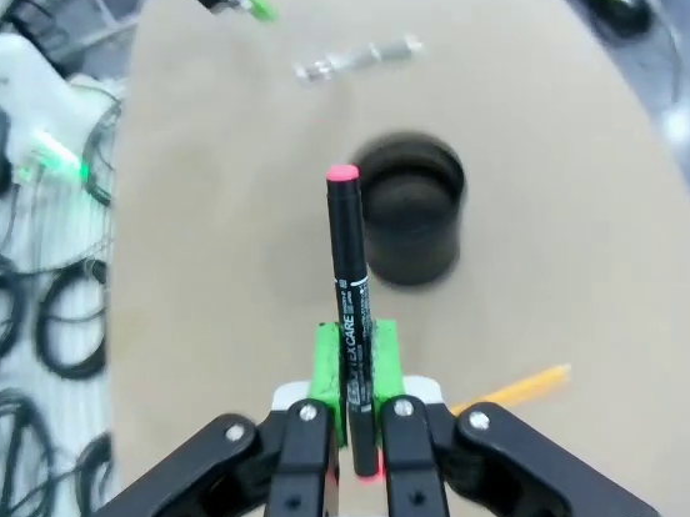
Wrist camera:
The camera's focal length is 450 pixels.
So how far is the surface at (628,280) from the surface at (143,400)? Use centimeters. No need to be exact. 43cm
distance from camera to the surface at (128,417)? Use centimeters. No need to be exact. 36cm
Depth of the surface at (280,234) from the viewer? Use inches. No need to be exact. 16in
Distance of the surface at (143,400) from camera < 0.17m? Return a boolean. false
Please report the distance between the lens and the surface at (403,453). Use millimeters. 91mm
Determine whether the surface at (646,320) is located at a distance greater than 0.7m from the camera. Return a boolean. false
